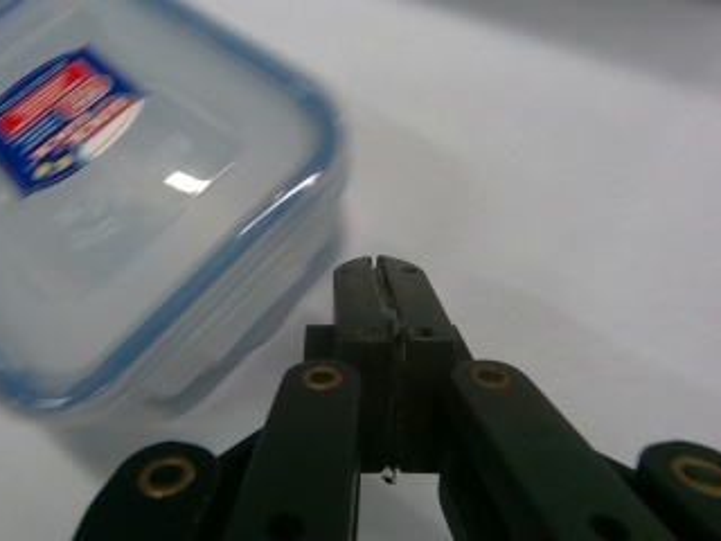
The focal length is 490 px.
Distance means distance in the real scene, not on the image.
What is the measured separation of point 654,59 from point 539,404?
6.05 inches

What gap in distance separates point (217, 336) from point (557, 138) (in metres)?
0.124

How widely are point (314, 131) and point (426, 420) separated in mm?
117

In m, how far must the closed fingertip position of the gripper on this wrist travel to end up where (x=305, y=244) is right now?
0.048

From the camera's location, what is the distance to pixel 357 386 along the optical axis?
71 millimetres

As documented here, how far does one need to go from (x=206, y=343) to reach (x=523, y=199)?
4.20 inches

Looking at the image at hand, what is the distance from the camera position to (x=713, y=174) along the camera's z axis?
150 mm

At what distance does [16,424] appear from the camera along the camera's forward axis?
0.455ft

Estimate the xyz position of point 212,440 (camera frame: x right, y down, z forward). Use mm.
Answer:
(-41, 47, 132)

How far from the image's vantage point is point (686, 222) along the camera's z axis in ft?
0.476

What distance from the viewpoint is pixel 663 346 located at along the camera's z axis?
5.19 inches

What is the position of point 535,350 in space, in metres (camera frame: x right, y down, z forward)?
(0.047, 0.022, 0.134)

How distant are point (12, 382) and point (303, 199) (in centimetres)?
10.5

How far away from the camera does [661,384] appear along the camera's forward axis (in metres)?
0.128

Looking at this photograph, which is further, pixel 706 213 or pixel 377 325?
pixel 706 213

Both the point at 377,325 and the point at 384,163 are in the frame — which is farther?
the point at 384,163

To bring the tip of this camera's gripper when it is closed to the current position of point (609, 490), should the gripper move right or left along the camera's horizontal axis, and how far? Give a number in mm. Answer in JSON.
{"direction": "right", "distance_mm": 23}

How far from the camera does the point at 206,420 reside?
0.135 metres

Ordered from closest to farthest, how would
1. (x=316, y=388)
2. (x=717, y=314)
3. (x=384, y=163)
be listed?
(x=316, y=388)
(x=717, y=314)
(x=384, y=163)

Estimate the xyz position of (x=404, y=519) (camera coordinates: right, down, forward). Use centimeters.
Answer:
(1.1, 6.1, 12.1)

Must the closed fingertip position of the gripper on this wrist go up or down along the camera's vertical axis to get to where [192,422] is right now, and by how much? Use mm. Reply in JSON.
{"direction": "down", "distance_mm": 36}

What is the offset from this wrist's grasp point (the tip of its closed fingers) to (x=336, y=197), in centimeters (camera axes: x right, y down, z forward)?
(-1.0, -3.0, 4.7)

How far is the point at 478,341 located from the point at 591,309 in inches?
1.25

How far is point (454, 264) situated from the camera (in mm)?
146

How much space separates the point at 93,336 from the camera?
0.480ft

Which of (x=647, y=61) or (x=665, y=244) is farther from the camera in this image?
(x=647, y=61)

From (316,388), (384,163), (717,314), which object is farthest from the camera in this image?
(384,163)
